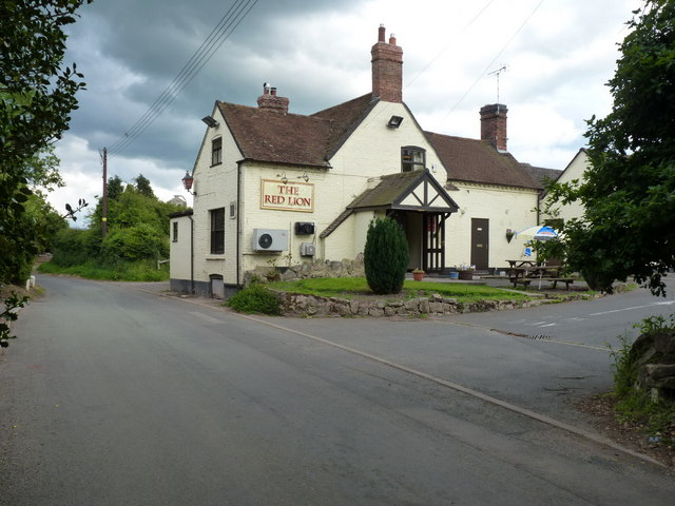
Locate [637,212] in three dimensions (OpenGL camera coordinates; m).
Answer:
(2.69, 0.36, -5.12)

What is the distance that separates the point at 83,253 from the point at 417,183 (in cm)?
3318

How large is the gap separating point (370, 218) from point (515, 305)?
22.9ft

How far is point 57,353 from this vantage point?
10.0m

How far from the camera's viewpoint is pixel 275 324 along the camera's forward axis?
1444 centimetres

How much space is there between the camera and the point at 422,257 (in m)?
24.6

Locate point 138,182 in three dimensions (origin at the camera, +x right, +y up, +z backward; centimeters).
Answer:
(-2625, 926, -7550)

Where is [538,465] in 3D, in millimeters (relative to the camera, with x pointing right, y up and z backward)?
(1710, -1809, -4867)

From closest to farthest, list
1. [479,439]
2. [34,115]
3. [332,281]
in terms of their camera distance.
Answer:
[34,115] → [479,439] → [332,281]

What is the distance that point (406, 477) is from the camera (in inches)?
178

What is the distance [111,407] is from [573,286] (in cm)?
1930

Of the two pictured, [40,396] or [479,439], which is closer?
[479,439]

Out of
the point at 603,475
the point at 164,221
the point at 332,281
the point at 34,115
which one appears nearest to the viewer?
the point at 34,115

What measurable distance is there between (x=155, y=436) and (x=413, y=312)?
10878 mm

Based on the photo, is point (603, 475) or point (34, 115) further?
point (603, 475)

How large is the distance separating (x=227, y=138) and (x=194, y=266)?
5.86 meters

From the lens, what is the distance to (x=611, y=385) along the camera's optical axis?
757cm

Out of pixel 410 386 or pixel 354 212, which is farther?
pixel 354 212

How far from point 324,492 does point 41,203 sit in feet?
60.7

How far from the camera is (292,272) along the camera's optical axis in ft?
69.5

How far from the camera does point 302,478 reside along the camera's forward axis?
448 centimetres

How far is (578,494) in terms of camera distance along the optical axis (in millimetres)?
4250

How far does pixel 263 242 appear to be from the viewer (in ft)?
66.9
